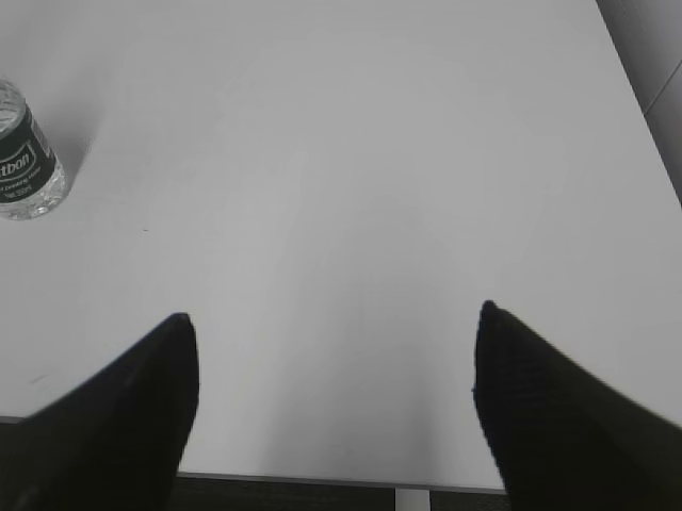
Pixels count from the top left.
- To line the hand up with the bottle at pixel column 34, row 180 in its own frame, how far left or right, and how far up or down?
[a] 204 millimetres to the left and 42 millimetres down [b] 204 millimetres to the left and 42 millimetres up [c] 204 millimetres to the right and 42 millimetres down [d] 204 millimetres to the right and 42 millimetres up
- a
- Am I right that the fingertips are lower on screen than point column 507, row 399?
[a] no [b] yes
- a
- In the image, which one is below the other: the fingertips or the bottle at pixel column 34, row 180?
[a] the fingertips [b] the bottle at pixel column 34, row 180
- a
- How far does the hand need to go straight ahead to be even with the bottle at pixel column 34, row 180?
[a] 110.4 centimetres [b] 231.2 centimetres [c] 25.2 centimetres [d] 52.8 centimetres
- c
